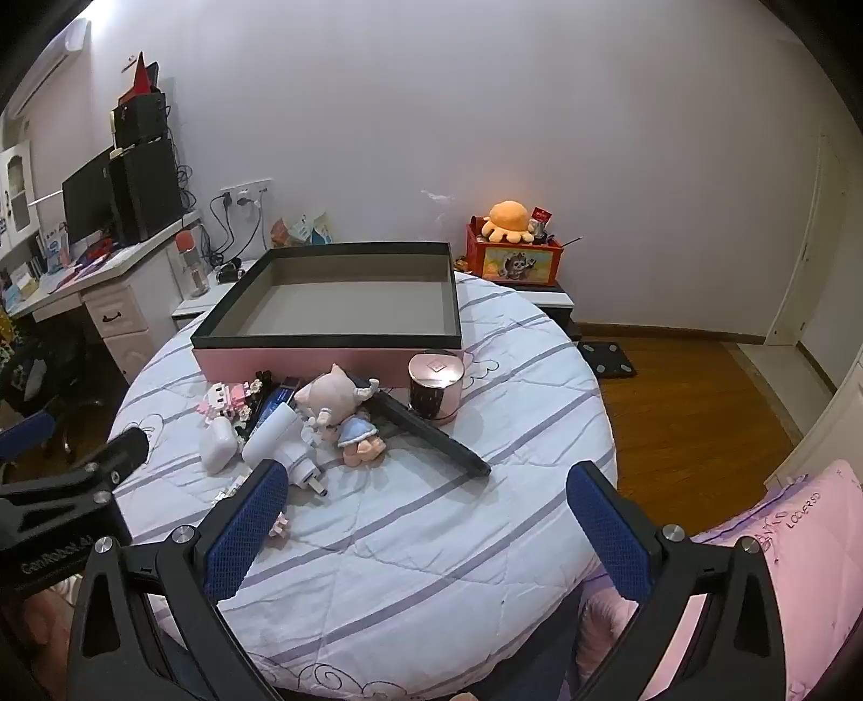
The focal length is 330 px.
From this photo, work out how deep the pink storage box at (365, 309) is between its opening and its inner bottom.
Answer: 5.2 cm
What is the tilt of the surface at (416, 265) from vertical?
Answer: 13 deg
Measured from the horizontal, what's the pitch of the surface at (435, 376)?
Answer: 3 deg
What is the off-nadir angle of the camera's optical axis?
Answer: 52 deg
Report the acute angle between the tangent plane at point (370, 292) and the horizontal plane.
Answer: 1 deg
